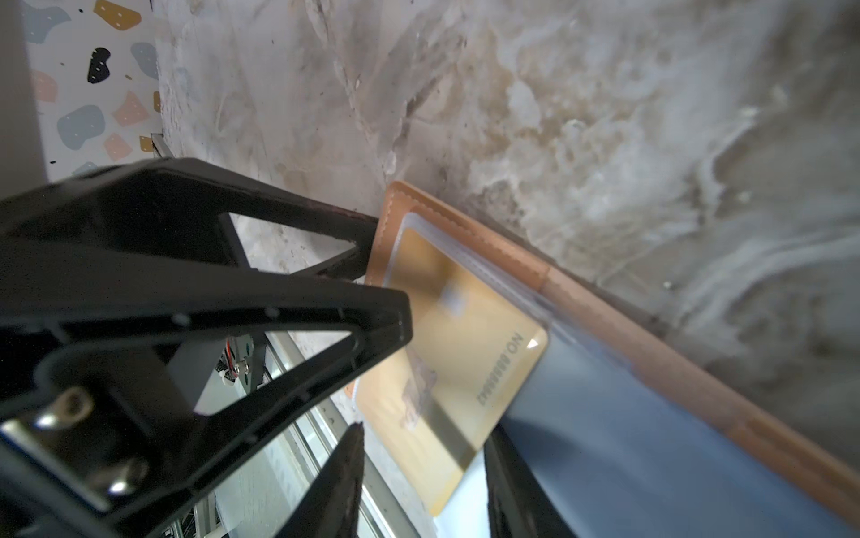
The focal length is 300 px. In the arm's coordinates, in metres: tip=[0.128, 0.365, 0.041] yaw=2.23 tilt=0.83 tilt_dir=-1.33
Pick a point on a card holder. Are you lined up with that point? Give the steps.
Card holder: at (652, 363)
Where the gripper would land if lowered vertically: (441, 424)
Gap right in the picture ≈ 0.053 m
Gap up in the picture ≈ 0.034 m
Picture right, in the arm's axes = (cos(yaw), sin(yaw)) = (cos(2.23), sin(2.23)) = (-0.612, 0.790)
Picture up, in the arm's axes = (-sin(yaw), cos(yaw)) = (-0.790, -0.612)
Move = gap right × picture right + gap up × picture up = 0.053 × (-0.612, 0.790) + 0.034 × (-0.790, -0.612) = (-0.059, 0.021) m
New position = tip + move = (0.128, 0.365) + (-0.059, 0.021) = (0.069, 0.386) m
Length of the move = √((-0.059)² + 0.021²) = 0.063 m
Lined up (within 0.02 m)? 0.063 ≥ 0.02, so no
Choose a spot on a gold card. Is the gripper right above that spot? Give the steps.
Gold card: at (465, 354)
Where the gripper would land if lowered vertically: (441, 424)
Gap right in the picture ≈ 0.009 m
Gap up in the picture ≈ 0.025 m
Picture right, in the arm's axes = (cos(yaw), sin(yaw)) = (cos(2.23), sin(2.23)) = (-0.612, 0.790)
Picture up, in the arm's axes = (-sin(yaw), cos(yaw)) = (-0.790, -0.612)
Move = gap right × picture right + gap up × picture up = 0.009 × (-0.612, 0.790) + 0.025 × (-0.790, -0.612) = (-0.025, -0.008) m
New position = tip + move = (0.128, 0.365) + (-0.025, -0.008) = (0.103, 0.357) m
Length of the move = √((-0.025)² + (-0.008)²) = 0.026 m
Lined up (within 0.02 m)? 0.026 ≥ 0.02, so no
